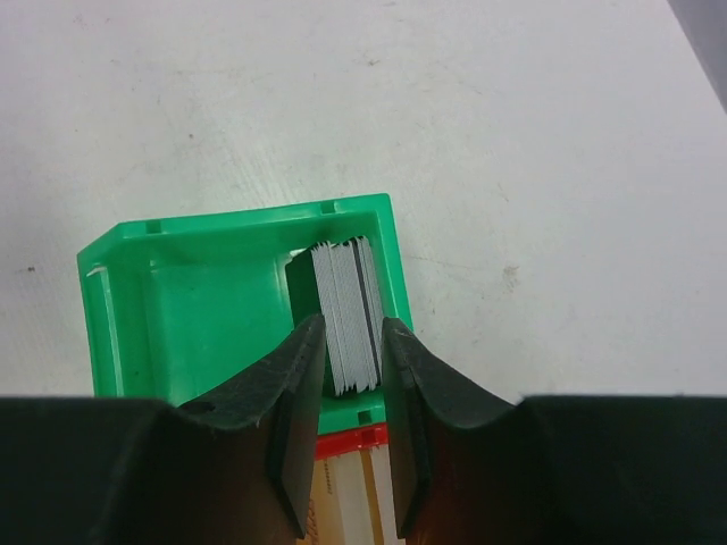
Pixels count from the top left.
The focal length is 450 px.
depth of the worktop @ (341, 102) (centimeters)	33.3
depth of the surface at (378, 292) (centimeters)	25.2
distance from the worktop @ (341, 102) to the surface at (660, 487) (centimeters)	33.5
lens-to-surface at (337, 286) distance (centimeters)	25.7
